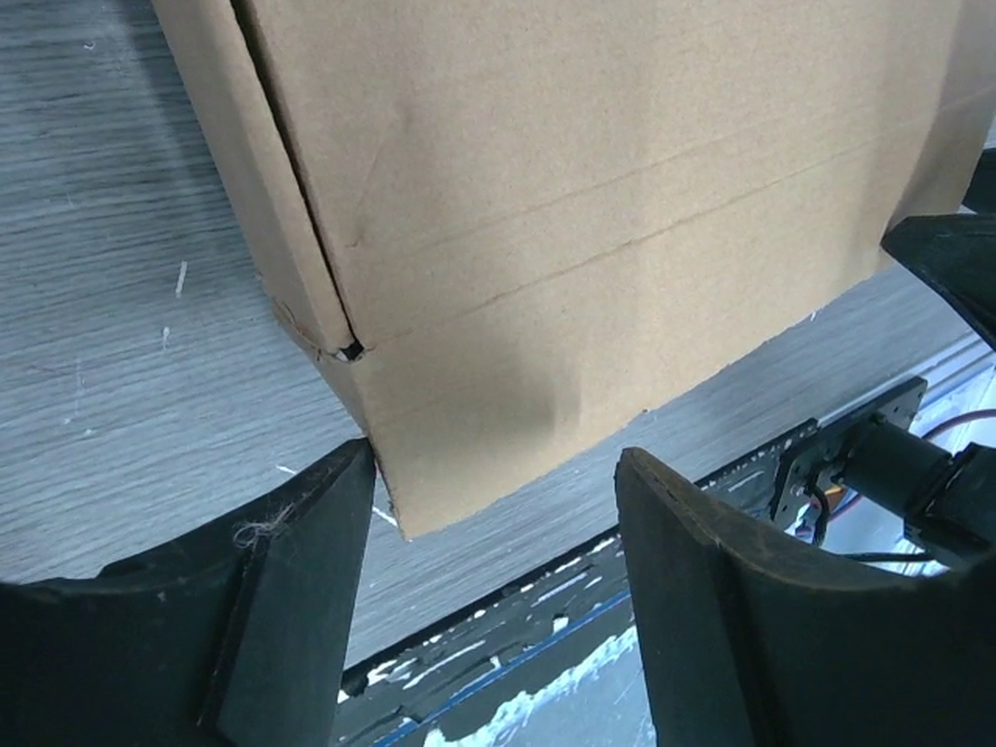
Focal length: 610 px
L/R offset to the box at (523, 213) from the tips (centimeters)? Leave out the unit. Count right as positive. +0.7
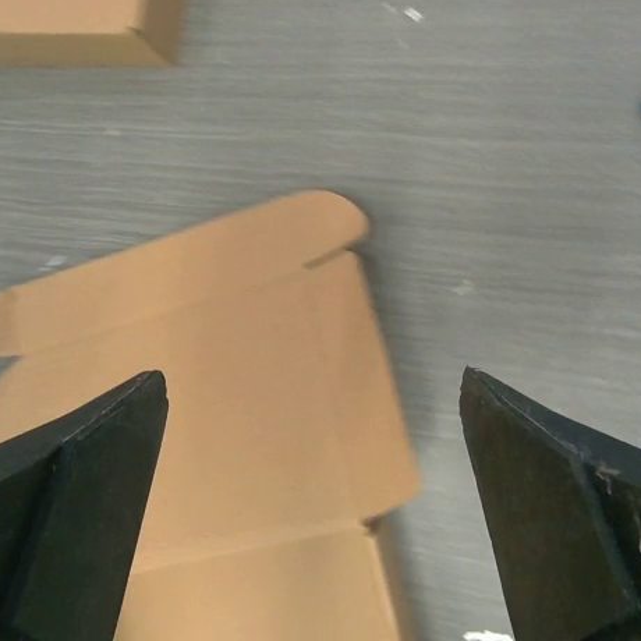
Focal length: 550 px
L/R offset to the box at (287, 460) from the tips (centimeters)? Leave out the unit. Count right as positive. -1.7
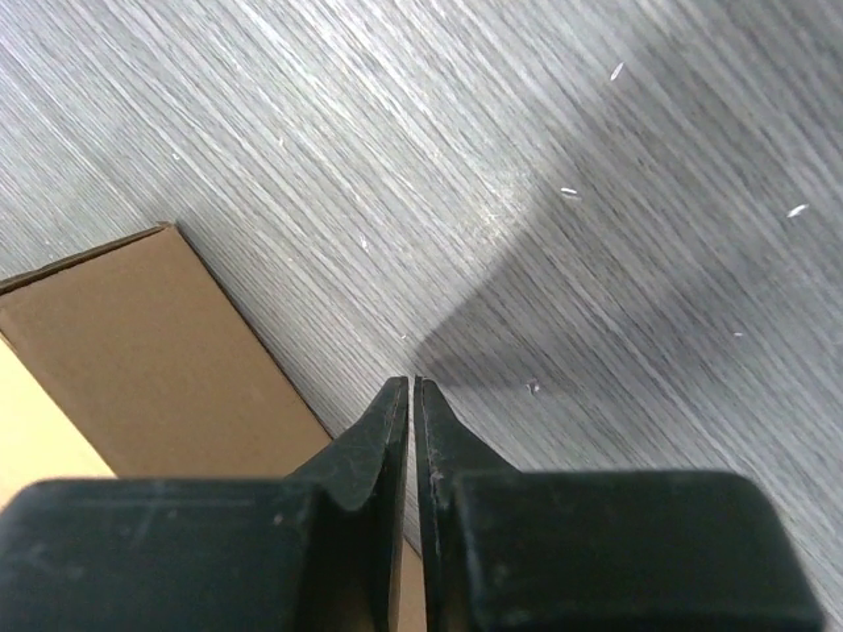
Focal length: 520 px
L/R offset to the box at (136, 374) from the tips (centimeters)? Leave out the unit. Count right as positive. -7.8
